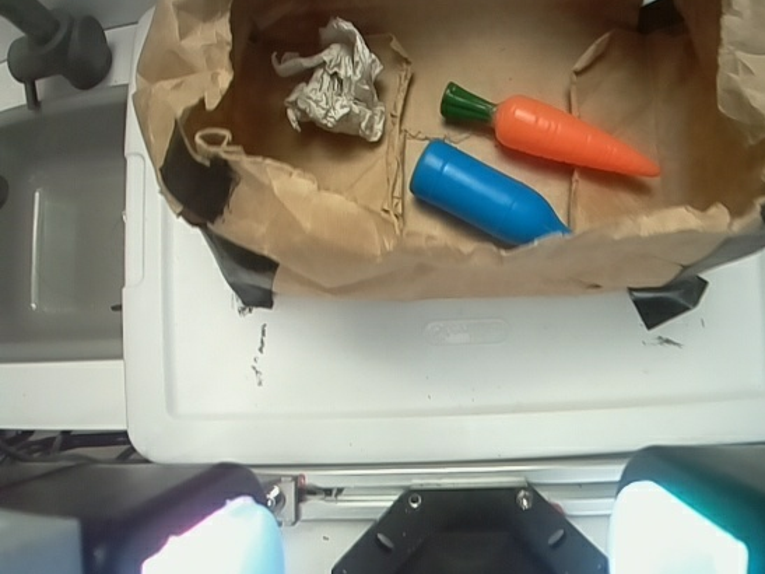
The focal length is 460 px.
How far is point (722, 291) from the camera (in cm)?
26.5
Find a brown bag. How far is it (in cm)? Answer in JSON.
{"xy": [348, 247], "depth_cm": 14.2}
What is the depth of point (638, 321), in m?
0.265
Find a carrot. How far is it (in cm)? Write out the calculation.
Location: (567, 132)
Opposite edges: (441, 98), (658, 170)
Span in the image = sqrt((658 - 441)^2 + (170 - 98)^2) = 229 px
Real span: about 12.6 cm
Distance from the camera = focal length * real span / span in the image = 460 * 12.6 / 229 = 25.3 cm
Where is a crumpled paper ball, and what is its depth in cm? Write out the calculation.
Location: (334, 84)
Opposite edges: (286, 100), (381, 72)
Span in the image = sqrt((381 - 286)^2 + (100 - 72)^2) = 99 px
Real span: about 5.5 cm
Distance from the camera = focal length * real span / span in the image = 460 * 5.5 / 99 = 25.6 cm
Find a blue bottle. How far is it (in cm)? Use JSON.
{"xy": [483, 193], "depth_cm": 24.4}
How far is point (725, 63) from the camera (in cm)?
16.9
